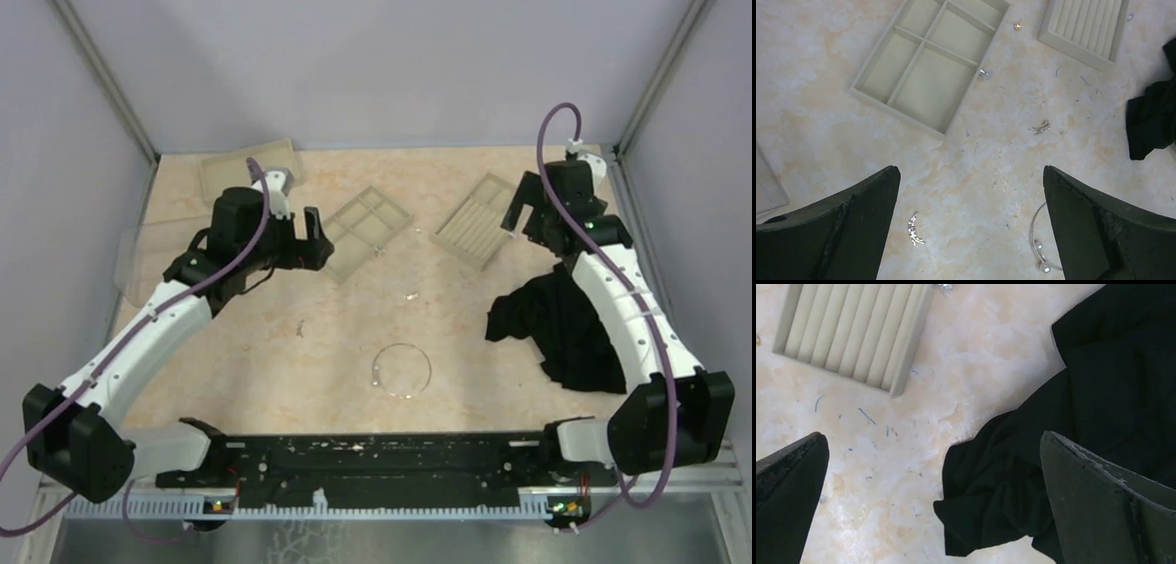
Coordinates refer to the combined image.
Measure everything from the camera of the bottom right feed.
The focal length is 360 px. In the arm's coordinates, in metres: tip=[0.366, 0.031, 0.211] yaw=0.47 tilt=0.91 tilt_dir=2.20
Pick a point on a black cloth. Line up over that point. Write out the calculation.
Black cloth: at (1154, 412)
Going straight down, the gripper lands at: (977, 415)
Error right in the picture ≈ 0.140 m
Error up in the picture ≈ 0.006 m
Picture right, in the arm's axes = (cos(yaw), sin(yaw)) = (cos(0.47), sin(0.47)) = (0.892, 0.453)
Picture up, in the arm's axes = (-sin(yaw), cos(yaw)) = (-0.453, 0.892)
Move = error right · picture right + error up · picture up = 0.140 · (0.892, 0.453) + 0.006 · (-0.453, 0.892) = (0.122, 0.069) m
New position = tip + move = (0.366, 0.031) + (0.122, 0.069) = (0.488, 0.100) m
Distance to move = √(0.122² + 0.069²) = 0.140 m
Lined up already (within 0.02 m)? 0.140 ≥ 0.02, so no
